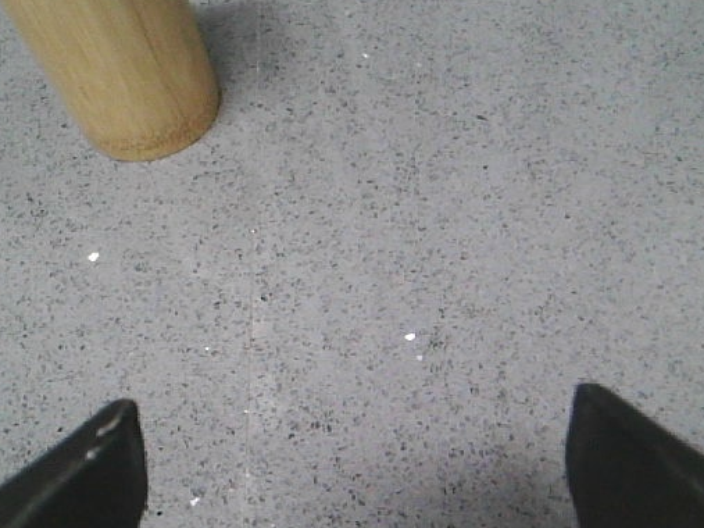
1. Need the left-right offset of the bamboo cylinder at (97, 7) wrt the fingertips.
Looks like 10.8 centimeters left.
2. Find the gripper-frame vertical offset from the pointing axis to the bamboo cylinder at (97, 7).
It's 6.7 centimeters up in the gripper's frame.
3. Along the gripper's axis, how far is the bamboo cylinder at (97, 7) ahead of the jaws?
Approximately 19.9 centimeters.
